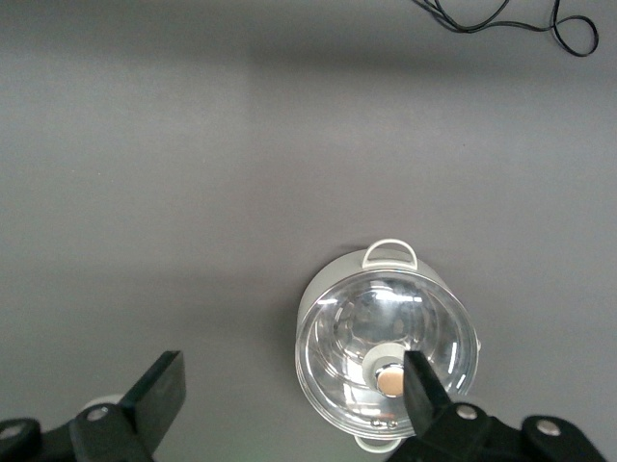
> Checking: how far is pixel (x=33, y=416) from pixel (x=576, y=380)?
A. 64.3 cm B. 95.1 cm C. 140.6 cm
B
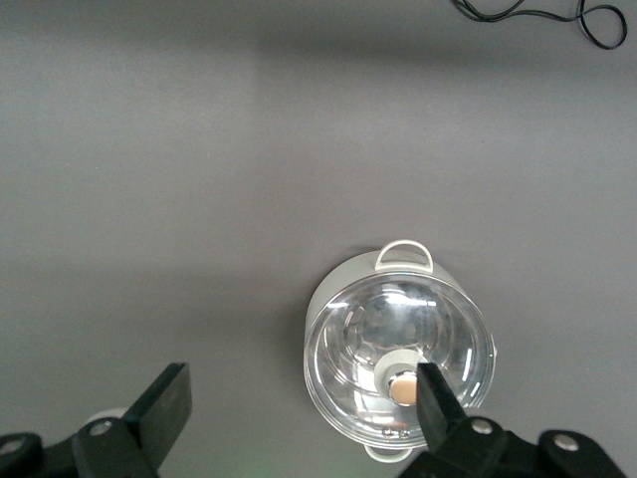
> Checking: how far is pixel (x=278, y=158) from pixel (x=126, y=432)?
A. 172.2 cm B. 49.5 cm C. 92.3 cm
B
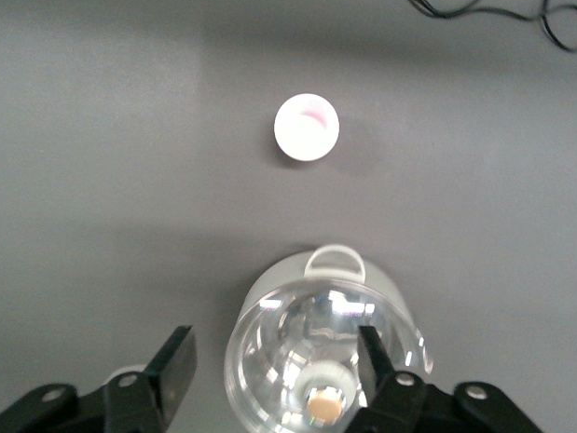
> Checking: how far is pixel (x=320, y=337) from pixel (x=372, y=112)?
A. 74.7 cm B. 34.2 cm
B
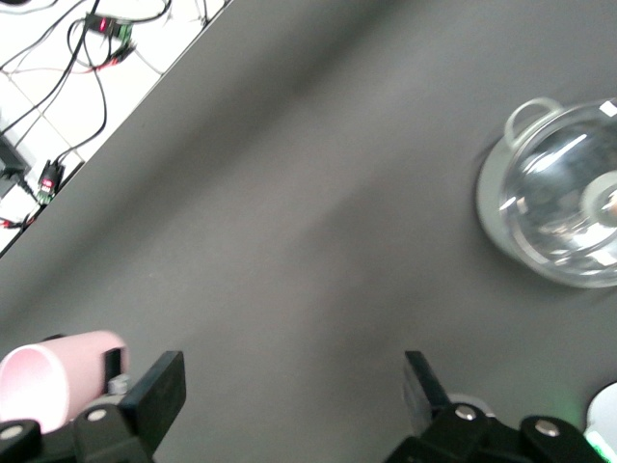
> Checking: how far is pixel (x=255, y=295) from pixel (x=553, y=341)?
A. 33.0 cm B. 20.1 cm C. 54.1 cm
C
